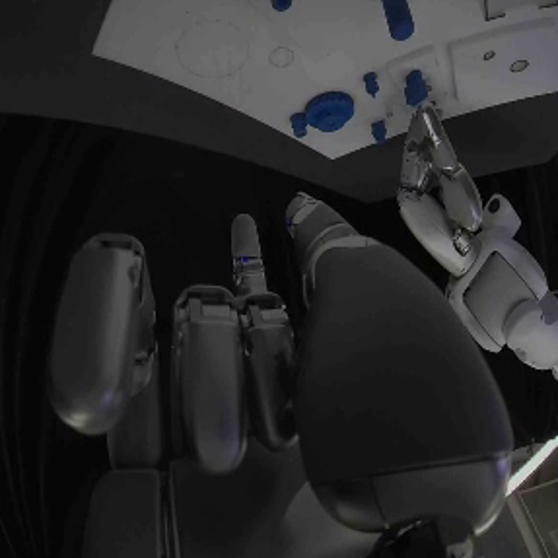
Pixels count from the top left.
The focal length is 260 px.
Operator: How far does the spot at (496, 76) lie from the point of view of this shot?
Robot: about 7.8 inches
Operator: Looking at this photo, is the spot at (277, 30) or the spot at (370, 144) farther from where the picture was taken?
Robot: the spot at (370, 144)
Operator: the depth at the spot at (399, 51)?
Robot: about 7.7 inches
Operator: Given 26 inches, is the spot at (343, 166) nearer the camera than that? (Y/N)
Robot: Y
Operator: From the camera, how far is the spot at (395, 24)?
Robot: about 4.6 inches
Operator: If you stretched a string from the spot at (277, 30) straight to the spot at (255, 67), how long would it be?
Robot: about 1.8 inches
